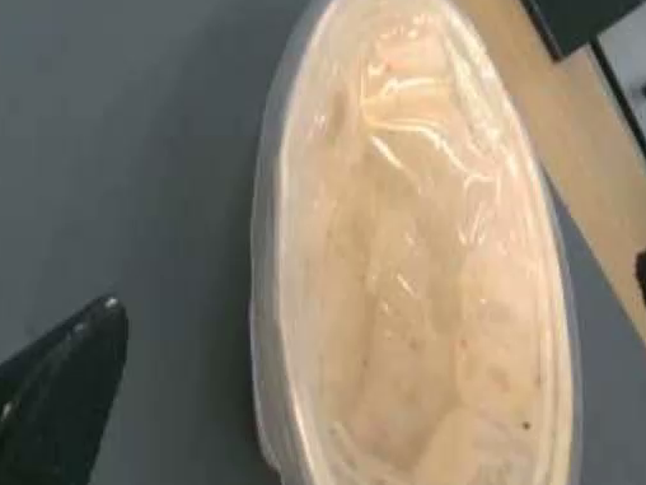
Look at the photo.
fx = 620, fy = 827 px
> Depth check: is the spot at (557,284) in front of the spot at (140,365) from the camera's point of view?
No.
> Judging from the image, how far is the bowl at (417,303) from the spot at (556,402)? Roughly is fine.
About 6 centimeters.
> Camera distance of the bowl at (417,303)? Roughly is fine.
About 27 centimeters.
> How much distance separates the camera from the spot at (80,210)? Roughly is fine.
About 20 centimeters.
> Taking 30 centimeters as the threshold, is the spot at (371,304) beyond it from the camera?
No.
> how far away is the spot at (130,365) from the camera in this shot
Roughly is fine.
About 20 centimeters.
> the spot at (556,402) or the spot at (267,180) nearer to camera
The spot at (267,180).
